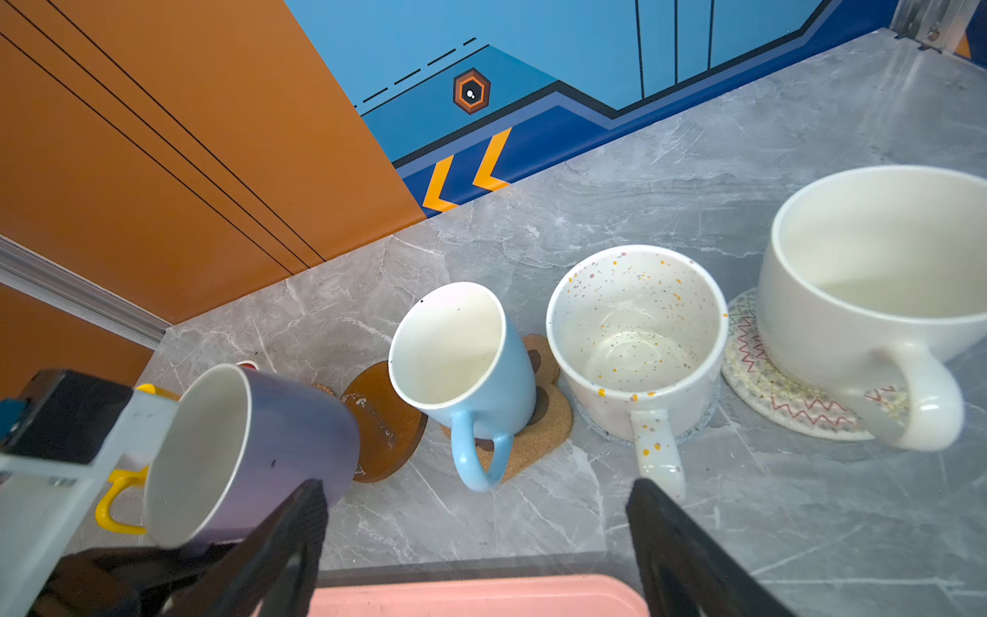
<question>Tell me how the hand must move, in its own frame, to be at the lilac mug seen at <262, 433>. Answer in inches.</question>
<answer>The hand-frame displacement from the fingertips to the lilac mug seen at <262, 433> is 4.6 inches to the left, 2.3 inches down and 3.0 inches forward.</answer>
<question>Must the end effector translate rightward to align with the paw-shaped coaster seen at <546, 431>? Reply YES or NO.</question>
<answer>YES</answer>
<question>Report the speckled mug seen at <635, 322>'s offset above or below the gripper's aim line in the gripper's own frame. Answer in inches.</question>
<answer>For the arm to point straight at the speckled mug seen at <635, 322>, its up/down shift in the tool frame is 1.8 inches down.</answer>
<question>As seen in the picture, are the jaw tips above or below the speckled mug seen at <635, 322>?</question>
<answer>The jaw tips appear below the speckled mug seen at <635, 322> in the picture.</answer>
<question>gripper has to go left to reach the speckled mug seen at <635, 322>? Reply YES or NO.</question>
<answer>NO</answer>
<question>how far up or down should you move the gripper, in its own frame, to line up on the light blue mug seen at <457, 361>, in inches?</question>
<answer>For the arm to point straight at the light blue mug seen at <457, 361>, its up/down shift in the gripper's own frame is 2.9 inches down.</answer>
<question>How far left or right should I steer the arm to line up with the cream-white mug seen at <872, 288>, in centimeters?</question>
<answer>Best guess: 22.7 centimeters to the right.</answer>
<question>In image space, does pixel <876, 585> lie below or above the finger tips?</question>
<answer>In the camera image, pixel <876, 585> is below the finger tips.</answer>
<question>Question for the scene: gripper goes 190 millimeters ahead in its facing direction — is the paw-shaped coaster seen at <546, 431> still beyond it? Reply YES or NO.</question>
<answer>NO</answer>
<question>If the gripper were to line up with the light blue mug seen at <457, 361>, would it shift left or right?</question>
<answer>Should be left.</answer>
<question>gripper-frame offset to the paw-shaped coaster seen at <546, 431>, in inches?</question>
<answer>Shift 2.1 inches to the right, 4.6 inches down and 5.2 inches forward.</answer>
